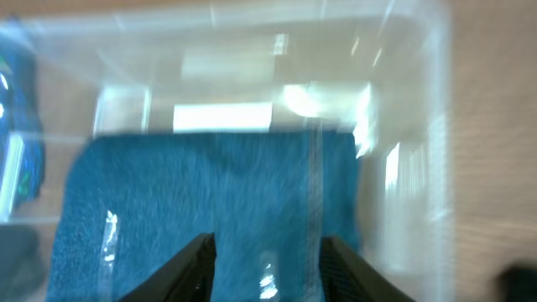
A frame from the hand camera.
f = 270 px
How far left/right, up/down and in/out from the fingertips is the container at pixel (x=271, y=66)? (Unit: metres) right by 0.004 m, then up by 0.033 m, then forward by 0.220 m
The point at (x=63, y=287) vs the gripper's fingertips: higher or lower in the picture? lower
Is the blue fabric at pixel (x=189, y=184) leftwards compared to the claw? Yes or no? yes
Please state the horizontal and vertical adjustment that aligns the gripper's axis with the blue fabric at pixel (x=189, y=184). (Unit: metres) left by 0.070 m, then down by 0.059 m
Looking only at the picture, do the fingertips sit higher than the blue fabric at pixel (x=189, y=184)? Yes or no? no
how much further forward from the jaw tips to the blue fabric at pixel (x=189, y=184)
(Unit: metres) 0.137 m
